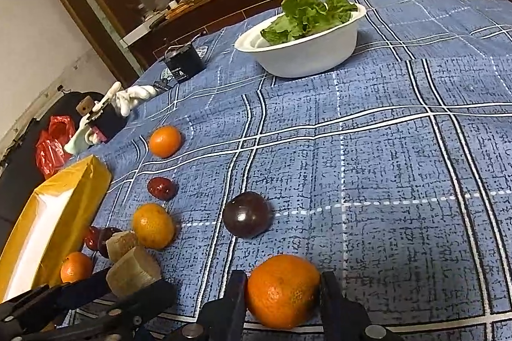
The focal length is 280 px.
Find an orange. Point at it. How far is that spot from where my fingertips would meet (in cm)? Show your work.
Where the fingertips would meet: pixel (281, 282), depth ≈ 12.9 cm
Orange: pixel (282, 290), depth ≈ 10.2 cm
Forward = object depth - fingertip depth = 10.2 - 12.9 = -2.7 cm
Right of the fingertips ≈ 0.0 cm
Down from the fingertips ≈ -0.4 cm
Total distance = sqrt(forward^2 + right^2 + down^2) = sqrt((-2.7)^2 + 0.0^2 + (-0.4)^2) = 2.7 cm
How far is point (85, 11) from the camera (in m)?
1.02
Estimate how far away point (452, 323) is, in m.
0.10
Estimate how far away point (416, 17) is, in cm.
28.4
